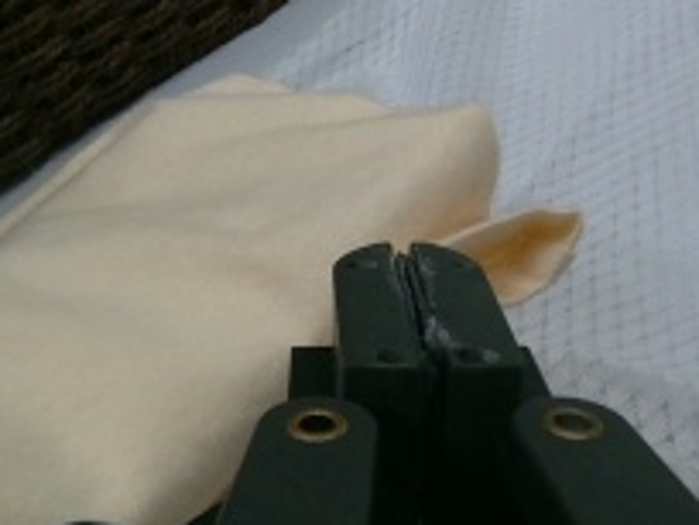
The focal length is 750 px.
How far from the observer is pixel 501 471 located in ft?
0.25

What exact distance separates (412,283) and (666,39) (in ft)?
0.68

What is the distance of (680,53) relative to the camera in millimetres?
257

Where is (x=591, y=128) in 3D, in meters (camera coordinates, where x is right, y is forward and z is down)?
(0.078, 0.240, -0.043)

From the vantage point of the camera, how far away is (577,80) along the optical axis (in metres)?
0.26

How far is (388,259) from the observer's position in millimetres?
112

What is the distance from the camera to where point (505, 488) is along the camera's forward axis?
7.6cm

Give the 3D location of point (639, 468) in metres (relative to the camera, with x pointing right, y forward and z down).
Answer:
(0.026, 0.066, 0.018)

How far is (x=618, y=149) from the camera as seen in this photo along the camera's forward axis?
230mm

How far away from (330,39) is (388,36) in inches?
0.97

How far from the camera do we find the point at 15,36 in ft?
0.91

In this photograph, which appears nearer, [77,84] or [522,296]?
[522,296]

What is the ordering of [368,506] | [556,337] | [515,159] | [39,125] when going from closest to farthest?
[368,506] < [556,337] < [515,159] < [39,125]

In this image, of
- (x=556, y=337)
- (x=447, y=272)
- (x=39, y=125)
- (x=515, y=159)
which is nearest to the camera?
(x=447, y=272)

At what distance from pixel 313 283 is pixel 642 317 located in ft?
0.30

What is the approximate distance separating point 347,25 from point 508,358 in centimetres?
24.5

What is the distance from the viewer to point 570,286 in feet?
0.65

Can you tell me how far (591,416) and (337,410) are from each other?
1.00 inches

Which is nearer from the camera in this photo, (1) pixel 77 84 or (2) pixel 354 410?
(2) pixel 354 410

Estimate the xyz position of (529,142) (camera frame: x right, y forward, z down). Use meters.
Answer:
(0.059, 0.243, -0.039)

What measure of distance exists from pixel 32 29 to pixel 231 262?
0.19m

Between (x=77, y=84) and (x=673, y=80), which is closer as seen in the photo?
(x=673, y=80)

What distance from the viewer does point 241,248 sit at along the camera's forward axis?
15.0cm
